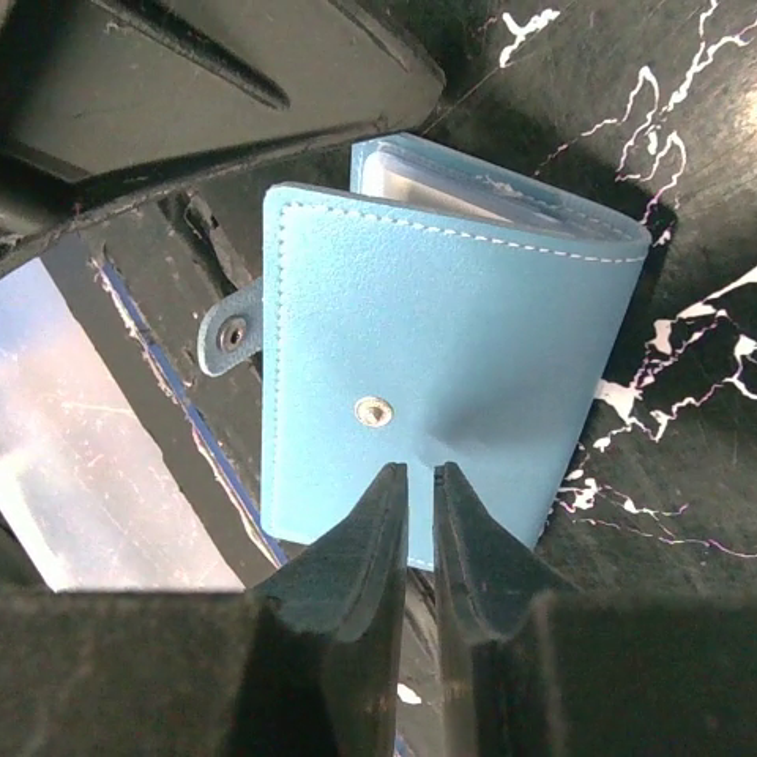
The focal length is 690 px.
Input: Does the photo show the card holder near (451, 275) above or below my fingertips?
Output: above
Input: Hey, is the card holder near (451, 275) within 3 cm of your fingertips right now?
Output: no
